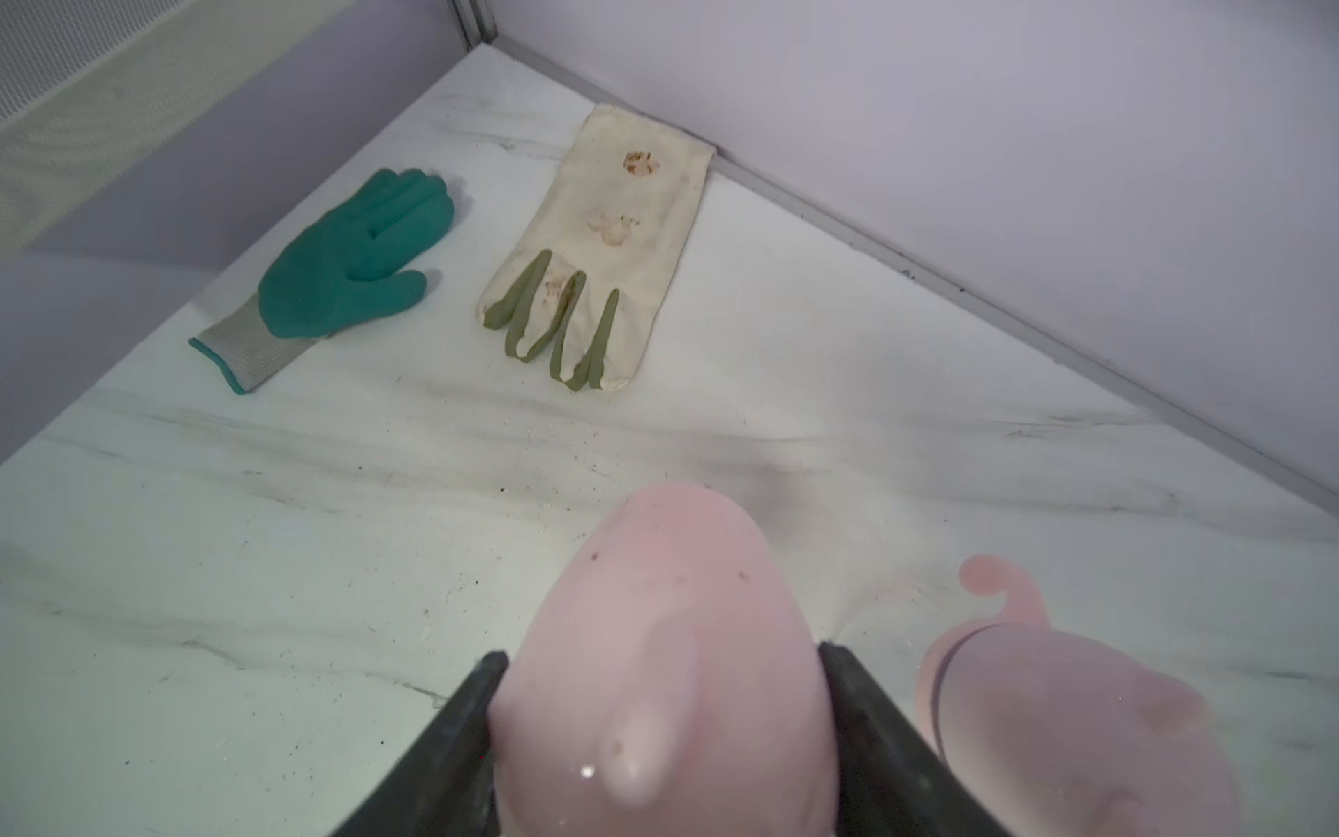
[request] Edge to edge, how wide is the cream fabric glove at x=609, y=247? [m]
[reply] roughly 0.137 meters
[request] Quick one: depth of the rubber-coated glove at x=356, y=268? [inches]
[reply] roughly 15.3 inches
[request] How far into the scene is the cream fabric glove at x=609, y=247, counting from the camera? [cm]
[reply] roughly 39.7 centimeters
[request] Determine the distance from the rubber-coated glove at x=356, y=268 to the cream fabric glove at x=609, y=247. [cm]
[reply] roughly 21.0 centimeters
